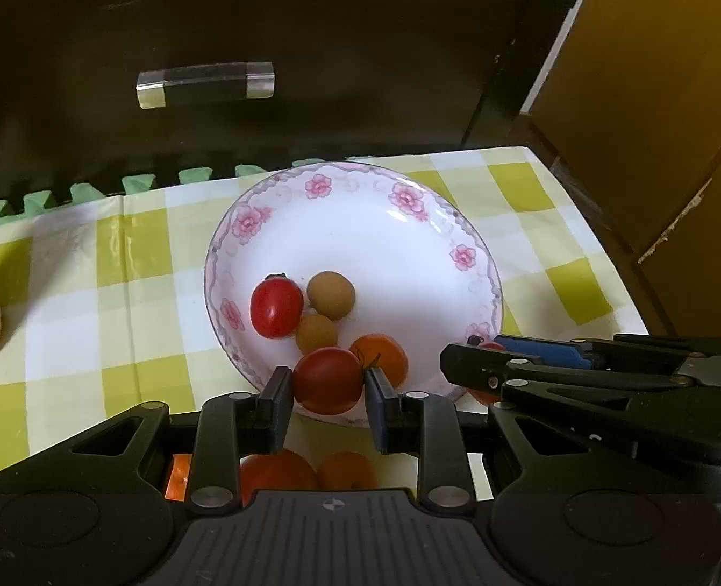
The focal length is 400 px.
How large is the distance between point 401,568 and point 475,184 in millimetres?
337

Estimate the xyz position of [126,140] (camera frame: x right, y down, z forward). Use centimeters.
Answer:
(-16.9, -11.2, 24.1)

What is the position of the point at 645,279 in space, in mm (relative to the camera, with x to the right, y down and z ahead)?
(547, -23, 628)

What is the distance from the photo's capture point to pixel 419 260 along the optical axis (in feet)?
0.916

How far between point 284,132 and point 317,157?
1.59 inches

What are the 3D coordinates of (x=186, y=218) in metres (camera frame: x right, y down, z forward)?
(-0.122, -0.053, 0.263)

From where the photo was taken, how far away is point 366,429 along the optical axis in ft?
0.730

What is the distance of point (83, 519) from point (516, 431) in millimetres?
87

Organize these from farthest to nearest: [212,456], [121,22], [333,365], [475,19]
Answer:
[475,19]
[121,22]
[333,365]
[212,456]

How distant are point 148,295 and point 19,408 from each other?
0.115m

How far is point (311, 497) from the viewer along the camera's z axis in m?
0.061

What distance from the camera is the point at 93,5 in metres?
0.149

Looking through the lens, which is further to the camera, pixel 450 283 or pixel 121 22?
pixel 450 283

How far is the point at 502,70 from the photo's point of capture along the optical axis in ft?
0.926

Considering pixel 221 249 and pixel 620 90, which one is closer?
pixel 221 249

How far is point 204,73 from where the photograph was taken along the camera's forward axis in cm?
21.2

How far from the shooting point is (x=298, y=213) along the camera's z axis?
270 millimetres

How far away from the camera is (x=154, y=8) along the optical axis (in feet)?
0.557

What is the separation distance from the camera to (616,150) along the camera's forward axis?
2.099 ft

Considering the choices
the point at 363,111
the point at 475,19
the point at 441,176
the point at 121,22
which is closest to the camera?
the point at 121,22

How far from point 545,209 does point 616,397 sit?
0.969 feet

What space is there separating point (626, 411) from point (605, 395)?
0.044ft

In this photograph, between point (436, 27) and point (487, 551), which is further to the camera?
point (436, 27)
